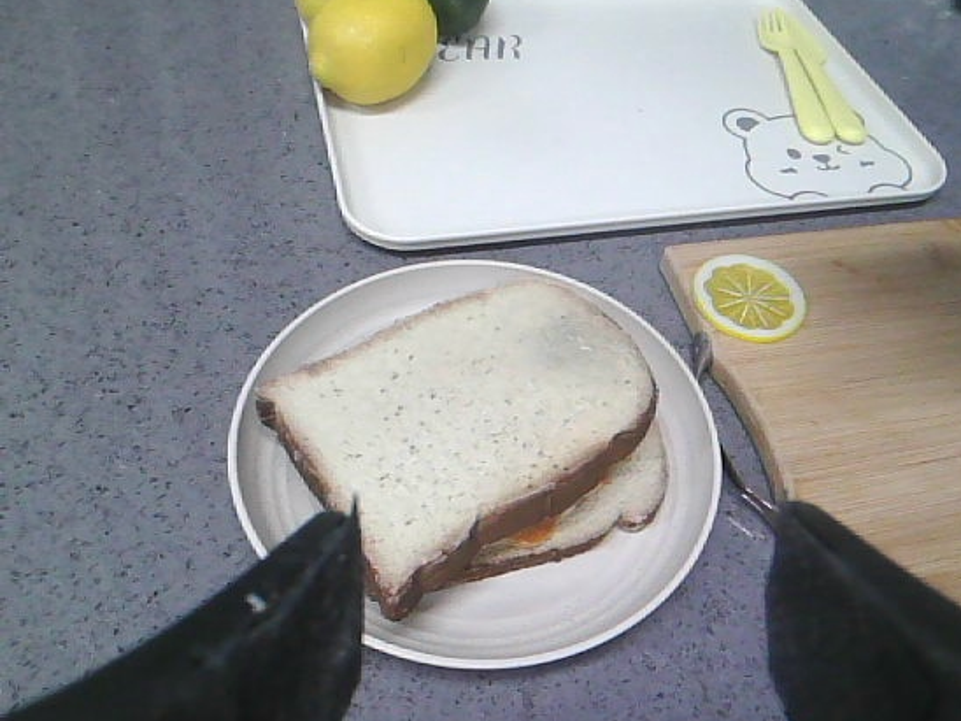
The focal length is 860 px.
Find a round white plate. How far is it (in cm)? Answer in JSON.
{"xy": [539, 614], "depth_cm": 32.8}
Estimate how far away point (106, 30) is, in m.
0.543
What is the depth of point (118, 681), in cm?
7.2
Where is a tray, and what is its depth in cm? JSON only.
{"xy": [598, 102], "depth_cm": 56.6}
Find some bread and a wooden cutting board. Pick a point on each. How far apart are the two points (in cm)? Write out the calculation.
Bread: at (469, 421), depth ≈ 32.7 cm
Wooden cutting board: at (940, 404), depth ≈ 41.4 cm
Difference across the image ≈ 21.7 cm
Depth difference = 41.4 − 32.7 = 8.7 cm
Distance = √(difference across the image² + depth difference²) = √(21.7² + 8.7²) = 23.4 cm
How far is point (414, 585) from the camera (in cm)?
29.0
